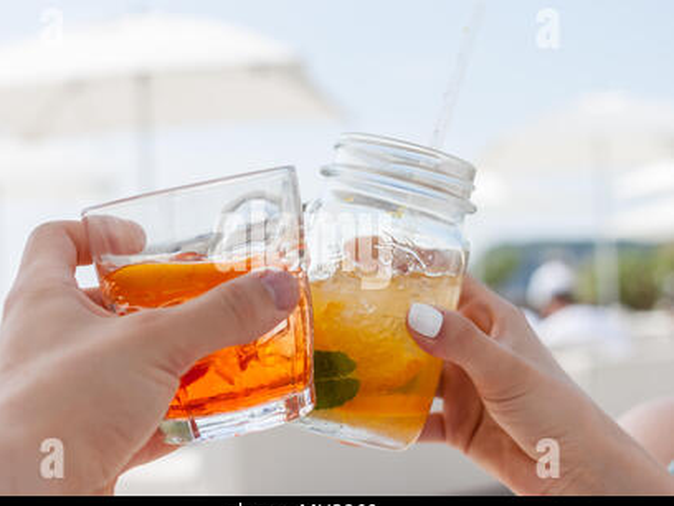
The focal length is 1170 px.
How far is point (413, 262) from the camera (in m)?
0.505
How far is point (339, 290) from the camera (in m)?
0.498
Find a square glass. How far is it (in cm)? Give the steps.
Position in the image: (199, 263)
Edges: (175, 187), (265, 429)
Apparent span = sqrt((265 - 175)^2 + (429 - 187)^2) = 258 px
Physical span: about 9.7 cm
Distance = focal length * physical span / apparent span = 1170 * 9.7 / 258 = 44.0 cm
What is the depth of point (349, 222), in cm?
51.2
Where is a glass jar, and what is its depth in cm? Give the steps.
Position in the image: (379, 283)
Edges: (362, 442), (398, 141)
Apparent span = sqrt((398 - 362)^2 + (442 - 141)^2) = 303 px
Physical span: about 13.0 cm
Distance = focal length * physical span / apparent span = 1170 * 13.0 / 303 = 50.2 cm
